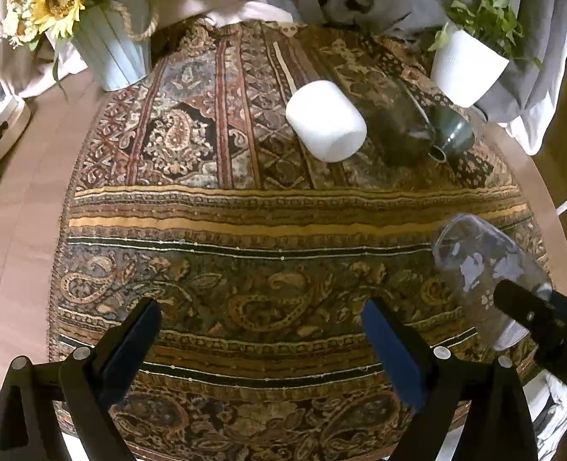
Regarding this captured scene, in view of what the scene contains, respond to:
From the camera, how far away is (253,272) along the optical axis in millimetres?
205

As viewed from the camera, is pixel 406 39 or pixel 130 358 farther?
pixel 406 39

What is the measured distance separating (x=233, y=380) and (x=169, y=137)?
0.26m

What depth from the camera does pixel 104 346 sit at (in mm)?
65

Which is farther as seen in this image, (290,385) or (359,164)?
(359,164)

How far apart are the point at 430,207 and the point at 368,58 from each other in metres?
0.34

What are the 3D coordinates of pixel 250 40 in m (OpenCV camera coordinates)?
(-0.054, -0.358, 0.386)

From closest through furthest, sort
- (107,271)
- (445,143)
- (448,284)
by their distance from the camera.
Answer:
(107,271) → (448,284) → (445,143)

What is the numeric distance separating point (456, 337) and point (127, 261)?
316mm

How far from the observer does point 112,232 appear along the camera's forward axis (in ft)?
0.67

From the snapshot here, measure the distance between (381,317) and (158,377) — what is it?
0.554 feet

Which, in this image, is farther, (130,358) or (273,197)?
(273,197)

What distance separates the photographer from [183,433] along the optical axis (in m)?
0.14

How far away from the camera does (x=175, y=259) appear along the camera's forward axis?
0.20 m

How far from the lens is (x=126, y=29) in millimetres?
216

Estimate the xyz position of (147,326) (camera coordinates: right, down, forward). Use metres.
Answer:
(-0.054, 0.039, 0.089)

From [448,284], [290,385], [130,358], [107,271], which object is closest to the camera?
[130,358]

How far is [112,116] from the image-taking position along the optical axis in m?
0.28

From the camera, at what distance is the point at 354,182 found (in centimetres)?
25.4

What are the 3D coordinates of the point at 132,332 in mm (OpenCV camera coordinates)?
(-55, 38, 77)

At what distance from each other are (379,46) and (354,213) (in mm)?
426

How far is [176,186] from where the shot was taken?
231 mm

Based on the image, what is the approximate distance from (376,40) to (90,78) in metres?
0.58
